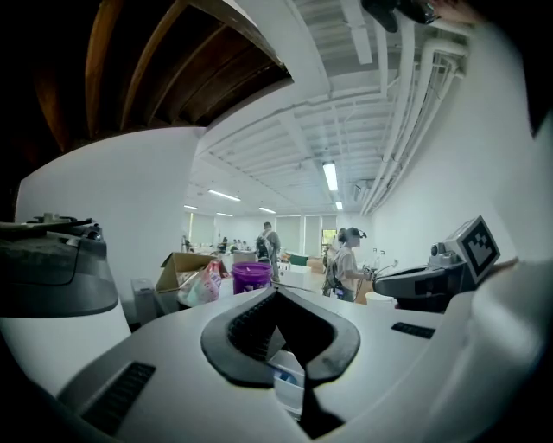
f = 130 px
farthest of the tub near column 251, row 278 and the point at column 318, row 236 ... the point at column 318, row 236
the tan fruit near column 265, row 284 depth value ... not in the image
